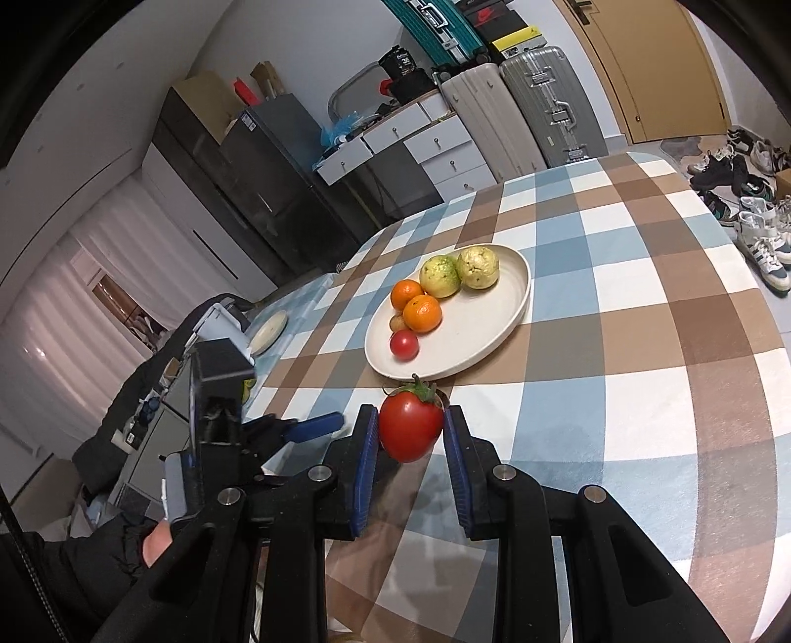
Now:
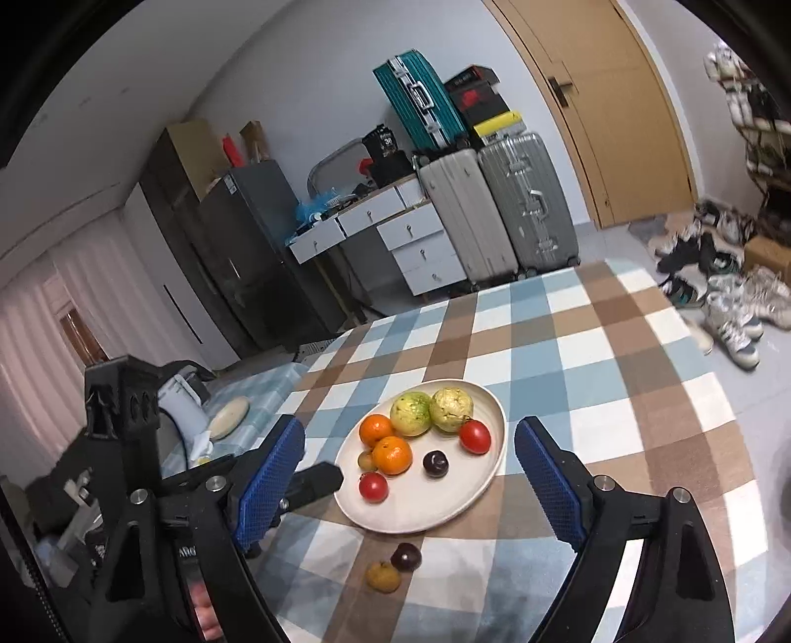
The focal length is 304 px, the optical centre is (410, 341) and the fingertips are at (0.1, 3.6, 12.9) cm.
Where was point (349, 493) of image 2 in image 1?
[381, 354]
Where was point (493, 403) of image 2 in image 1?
[517, 259]
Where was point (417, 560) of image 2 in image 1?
[446, 407]
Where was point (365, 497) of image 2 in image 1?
[396, 354]
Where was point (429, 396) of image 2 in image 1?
[455, 257]
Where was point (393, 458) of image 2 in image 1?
[423, 312]
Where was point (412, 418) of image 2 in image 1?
[440, 276]
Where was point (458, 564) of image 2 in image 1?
[487, 410]
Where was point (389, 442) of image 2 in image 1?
[418, 299]
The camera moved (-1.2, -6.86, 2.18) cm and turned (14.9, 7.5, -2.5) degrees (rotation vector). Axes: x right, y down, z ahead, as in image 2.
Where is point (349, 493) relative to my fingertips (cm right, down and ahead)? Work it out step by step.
Same point in image 1: (381, 354)
Lens distortion: too large to triangulate
Estimated depth ~ 30.9 cm
Right of the camera ~ -6.8 cm
Down from the camera ~ 17.2 cm
Offset = (right, down, depth) - fingertips = (-6.8, 17.2, 30.9) - (0.1, 3.6, 12.9) = (-6.9, 13.6, 18.0) cm
Is that point where the fingertips would close? no
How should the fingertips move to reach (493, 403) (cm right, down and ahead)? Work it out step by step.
Same point in image 1: (517, 259)
Lens distortion: too large to triangulate
Estimated depth ~ 31.8 cm
Right of the camera ~ 9.1 cm
Down from the camera ~ 6.7 cm
Offset = (right, down, depth) - fingertips = (9.1, 6.7, 31.8) - (0.1, 3.6, 12.9) = (9.0, 3.1, 18.9) cm
Is that point where the fingertips would close? no
